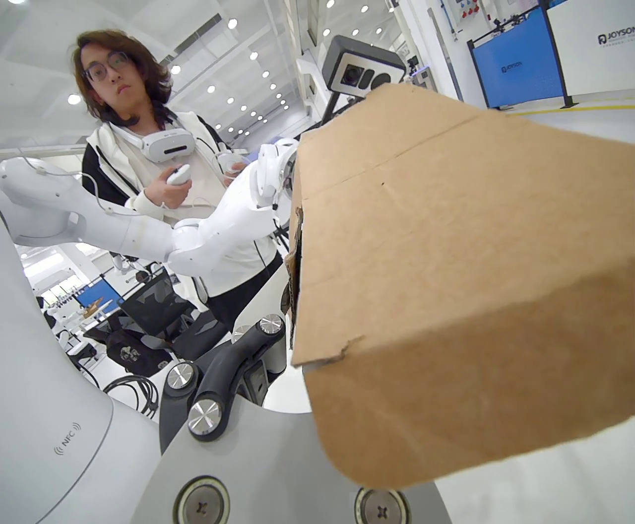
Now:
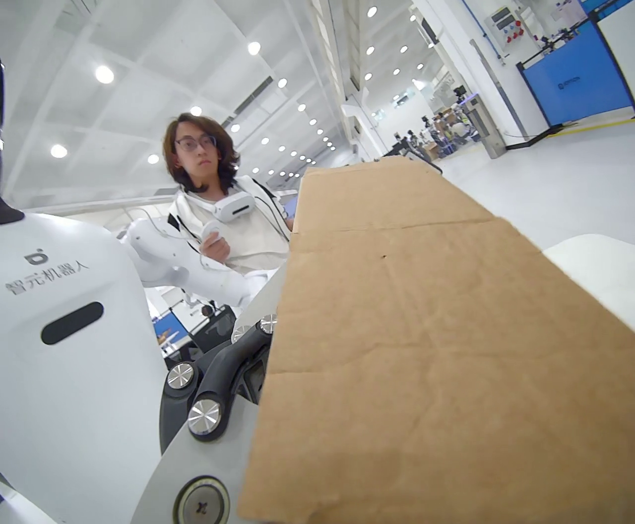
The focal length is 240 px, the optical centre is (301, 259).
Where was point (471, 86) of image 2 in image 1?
[423, 58]
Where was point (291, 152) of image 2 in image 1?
[241, 106]
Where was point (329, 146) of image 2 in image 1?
[282, 104]
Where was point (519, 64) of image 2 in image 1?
[469, 42]
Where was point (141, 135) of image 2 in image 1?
[57, 69]
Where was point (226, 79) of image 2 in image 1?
[164, 10]
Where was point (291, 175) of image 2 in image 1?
[241, 133]
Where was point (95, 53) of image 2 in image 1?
out of view
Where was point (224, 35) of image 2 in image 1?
out of view
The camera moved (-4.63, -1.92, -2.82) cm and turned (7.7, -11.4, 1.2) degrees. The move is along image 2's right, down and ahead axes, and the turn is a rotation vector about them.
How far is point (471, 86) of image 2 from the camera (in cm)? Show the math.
Same point in image 1: (423, 58)
Lens distortion: too large to triangulate
Depth by eye ≈ 292.4 cm
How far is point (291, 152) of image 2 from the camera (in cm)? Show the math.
Same point in image 1: (241, 106)
Lens distortion: small
Without the rotation = (241, 106) rotated by (-7.7, 11.4, -1.2) degrees = (290, 152)
Parallax in x = 290 − 291 = -1 px, too small to triangulate
Depth by eye ≈ 482.6 cm
